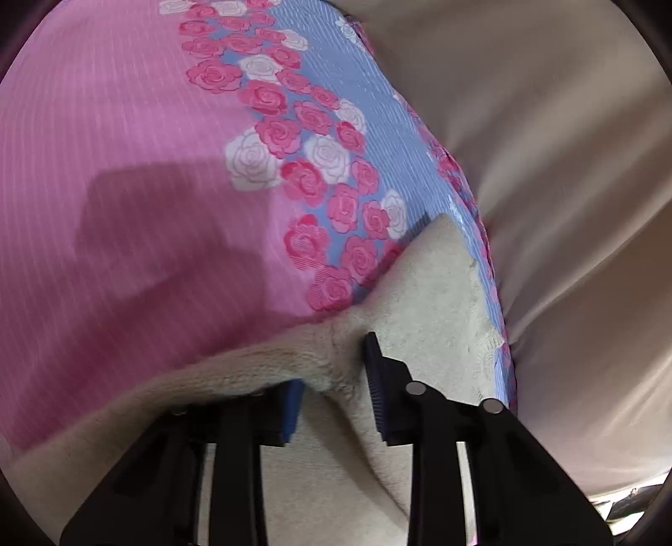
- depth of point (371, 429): 0.116 metres
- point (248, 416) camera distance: 0.065 metres
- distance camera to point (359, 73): 0.218 metres
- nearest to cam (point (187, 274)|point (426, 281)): point (187, 274)
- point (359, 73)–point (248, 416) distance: 0.305 metres
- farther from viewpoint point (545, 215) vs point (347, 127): point (545, 215)
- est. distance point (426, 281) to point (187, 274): 0.157 metres
